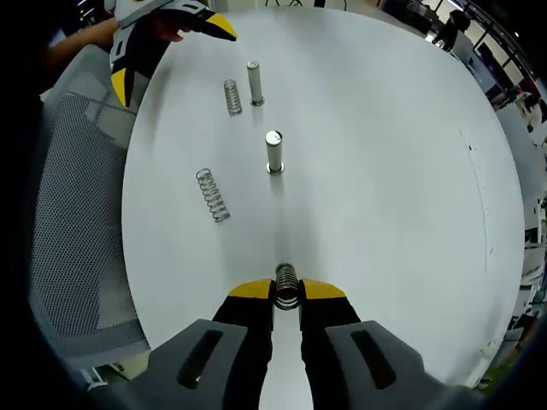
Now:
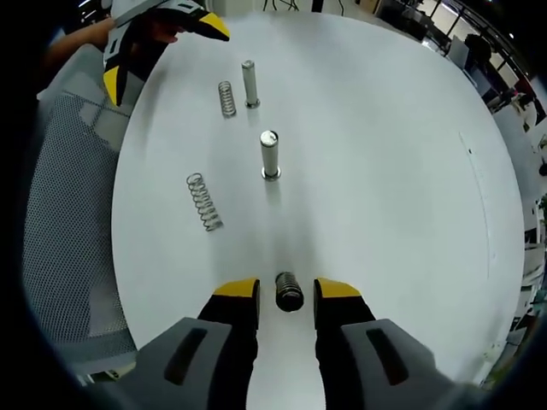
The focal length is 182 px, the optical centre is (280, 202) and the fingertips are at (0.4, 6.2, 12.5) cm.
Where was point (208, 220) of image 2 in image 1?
[216, 212]
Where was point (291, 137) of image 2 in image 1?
[295, 134]
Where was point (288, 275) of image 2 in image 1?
[288, 268]
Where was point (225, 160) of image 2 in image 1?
[231, 156]
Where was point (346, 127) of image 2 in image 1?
[347, 124]
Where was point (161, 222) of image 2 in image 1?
[171, 215]
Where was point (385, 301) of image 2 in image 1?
[380, 297]
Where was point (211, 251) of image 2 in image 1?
[219, 242]
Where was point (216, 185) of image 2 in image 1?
[224, 180]
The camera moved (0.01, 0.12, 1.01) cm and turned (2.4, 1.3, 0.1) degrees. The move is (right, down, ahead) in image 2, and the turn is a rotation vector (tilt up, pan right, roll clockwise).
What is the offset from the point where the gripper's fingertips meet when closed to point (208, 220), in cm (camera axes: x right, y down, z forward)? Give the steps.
Match in image 1: (216, 212)
Lens distortion: small
Without the rotation = (216, 212) rotated by (-2.4, -1.3, -0.1) degrees = (211, 220)
Disparity in x = 211 − 208 = 3 px, too small to triangulate
Estimated depth ≈ 14.9 cm
Right of the camera ≈ -6.3 cm
Down from the camera ≈ 1.6 cm
From the fingertips = (right, down, depth) − fingertips = (-6.3, 1.6, 14.9) − (0.4, 6.2, 12.5) = (-6.7, -4.6, 2.4) cm
Would the fingertips close on that exact spot? no
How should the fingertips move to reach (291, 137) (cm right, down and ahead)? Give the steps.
Match in image 1: (295, 134)
Lens distortion: small
Without the rotation = (295, 134) rotated by (-2.4, -1.3, -0.1) degrees = (291, 143)
Disparity in y = 143 − 137 = 6 px, too small to triangulate
Estimated depth ≈ 17.2 cm
Right of the camera ≈ 1.2 cm
Down from the camera ≈ -6.4 cm
From the fingertips = (right, down, depth) − fingertips = (1.2, -6.4, 17.2) − (0.4, 6.2, 12.5) = (0.8, -12.6, 4.7) cm
Would the fingertips close on that exact spot? no
